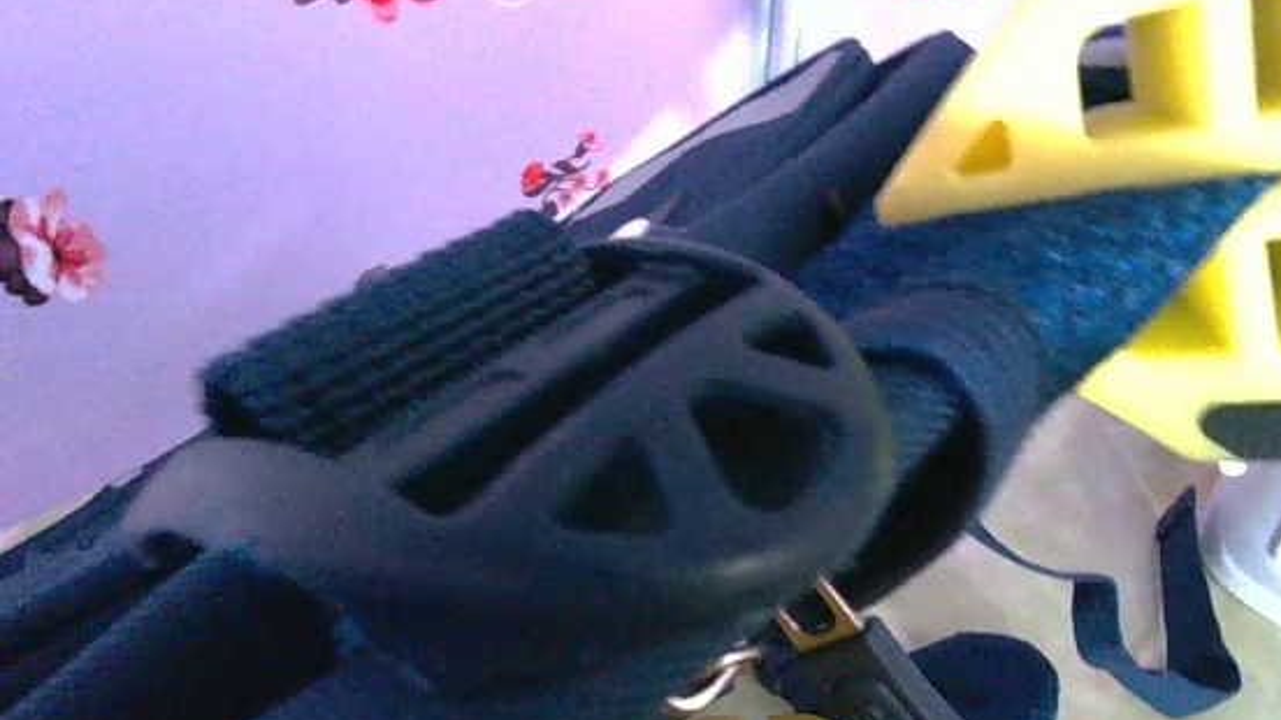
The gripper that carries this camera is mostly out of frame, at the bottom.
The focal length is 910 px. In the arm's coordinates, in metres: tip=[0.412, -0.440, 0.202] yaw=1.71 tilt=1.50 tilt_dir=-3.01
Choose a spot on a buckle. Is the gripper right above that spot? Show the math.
Buckle: pixel (583, 454)
Where the gripper would land: (753, 702)
Offset right in the picture ≈ -0.012 m
Offset up in the picture ≈ -0.021 m (measured in the arm's xy plane; from this camera angle, the point appears above the landing spot)
Picture right, in the arm's axes = (cos(yaw), sin(yaw)) = (cos(1.71), sin(1.71)) = (-0.139, 0.990)
Picture up, in the arm's axes = (-sin(yaw), cos(yaw)) = (-0.990, -0.139)
Move = offset right × picture right + offset up × picture up = -0.012 × (-0.139, 0.990) + (-0.021) × (-0.990, -0.139) = (0.022, -0.009) m
New position = tip + move = (0.412, -0.440) + (0.022, -0.009) = (0.434, -0.449) m
Distance to move = √(0.022² + (-0.009)²) = 0.024 m
Lined up (within 0.02 m)? 0.024 ≥ 0.02, so no
